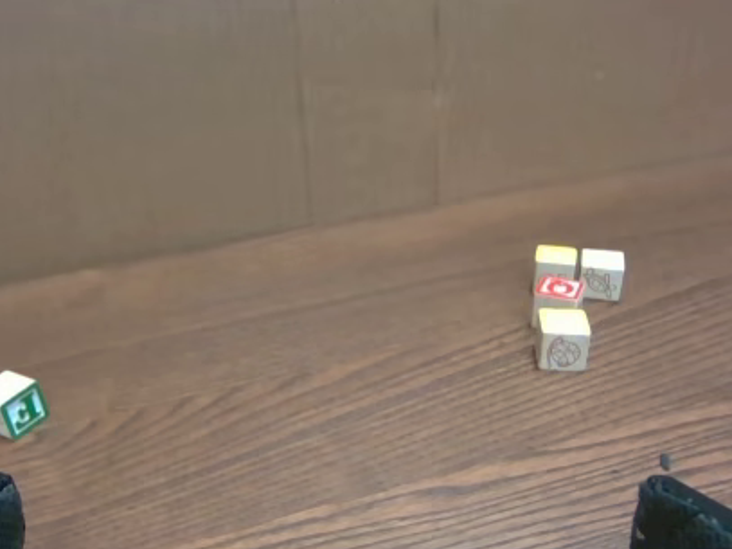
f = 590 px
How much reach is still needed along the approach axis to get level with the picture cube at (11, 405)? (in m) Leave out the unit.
0.224

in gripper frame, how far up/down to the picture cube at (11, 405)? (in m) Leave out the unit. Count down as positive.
0.146

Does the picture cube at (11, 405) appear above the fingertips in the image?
yes

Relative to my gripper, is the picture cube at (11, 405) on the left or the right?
left

